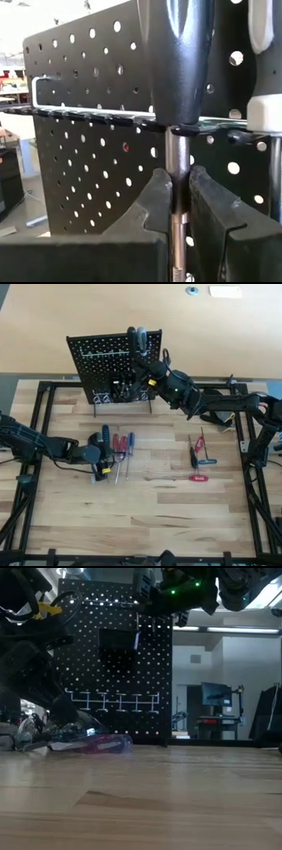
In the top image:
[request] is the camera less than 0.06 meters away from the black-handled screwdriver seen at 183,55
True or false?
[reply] false
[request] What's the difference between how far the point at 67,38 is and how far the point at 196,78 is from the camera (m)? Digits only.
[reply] 0.100
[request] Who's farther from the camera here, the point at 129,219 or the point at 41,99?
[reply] point at 41,99
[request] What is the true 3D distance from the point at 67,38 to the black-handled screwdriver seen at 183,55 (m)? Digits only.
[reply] 0.133
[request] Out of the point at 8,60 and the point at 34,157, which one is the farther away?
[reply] point at 8,60
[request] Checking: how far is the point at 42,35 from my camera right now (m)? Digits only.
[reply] 0.213
